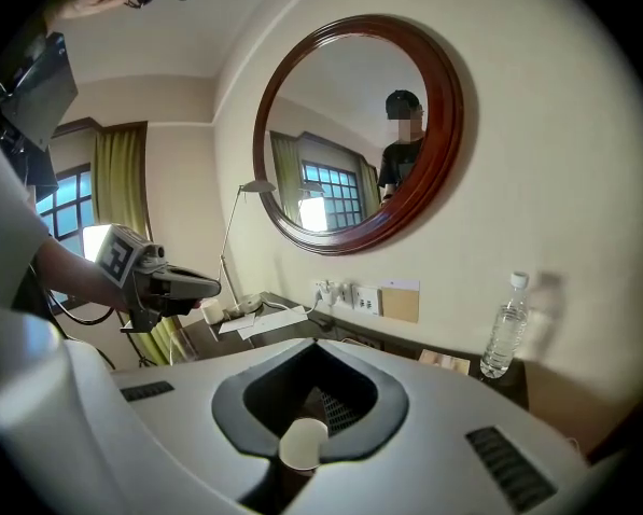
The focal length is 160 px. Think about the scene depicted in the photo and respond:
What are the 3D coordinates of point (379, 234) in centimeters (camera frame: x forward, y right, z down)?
(36.8, 13.7, -5.4)

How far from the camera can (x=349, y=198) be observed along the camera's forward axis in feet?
1.37

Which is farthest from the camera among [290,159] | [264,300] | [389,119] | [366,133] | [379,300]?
[264,300]

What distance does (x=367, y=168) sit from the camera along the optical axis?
358 millimetres

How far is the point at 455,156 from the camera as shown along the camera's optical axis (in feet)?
0.73

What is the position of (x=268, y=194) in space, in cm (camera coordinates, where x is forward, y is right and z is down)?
(67.0, -23.3, -27.9)

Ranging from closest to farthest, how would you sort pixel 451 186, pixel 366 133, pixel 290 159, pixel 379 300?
pixel 451 186, pixel 366 133, pixel 379 300, pixel 290 159

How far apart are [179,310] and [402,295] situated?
486 millimetres

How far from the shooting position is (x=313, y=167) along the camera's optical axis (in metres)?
0.48

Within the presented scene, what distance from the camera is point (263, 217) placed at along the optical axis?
78.0cm

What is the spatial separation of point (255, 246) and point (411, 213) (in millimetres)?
846

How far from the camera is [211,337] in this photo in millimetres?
526

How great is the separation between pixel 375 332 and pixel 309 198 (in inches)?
18.94

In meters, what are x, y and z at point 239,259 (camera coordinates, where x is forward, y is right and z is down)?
(1.197, -0.645, 0.014)

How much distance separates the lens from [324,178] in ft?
1.51

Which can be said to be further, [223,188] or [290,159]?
[223,188]

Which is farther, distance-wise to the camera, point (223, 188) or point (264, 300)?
point (223, 188)

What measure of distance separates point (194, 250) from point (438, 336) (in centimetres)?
153.5

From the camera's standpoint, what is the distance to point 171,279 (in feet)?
0.59

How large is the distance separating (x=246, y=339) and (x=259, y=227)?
56.6 centimetres

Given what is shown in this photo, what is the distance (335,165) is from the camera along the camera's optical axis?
42.1 cm

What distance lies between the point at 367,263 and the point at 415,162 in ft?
0.90
